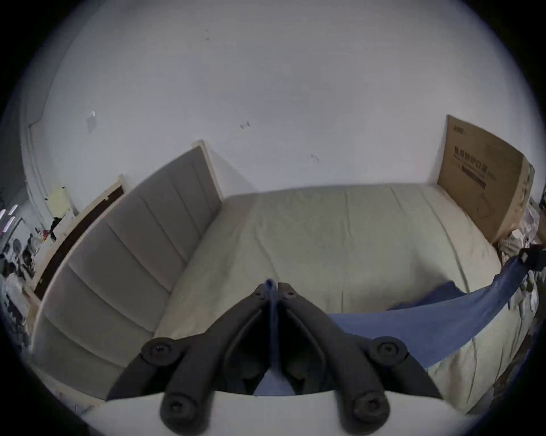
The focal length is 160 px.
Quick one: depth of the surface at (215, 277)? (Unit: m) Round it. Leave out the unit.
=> 0.51
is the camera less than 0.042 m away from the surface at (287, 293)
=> no
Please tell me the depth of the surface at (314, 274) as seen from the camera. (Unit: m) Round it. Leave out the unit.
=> 0.46
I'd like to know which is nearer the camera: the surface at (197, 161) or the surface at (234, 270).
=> surface at (234, 270)
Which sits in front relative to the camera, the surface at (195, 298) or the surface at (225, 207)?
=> surface at (195, 298)
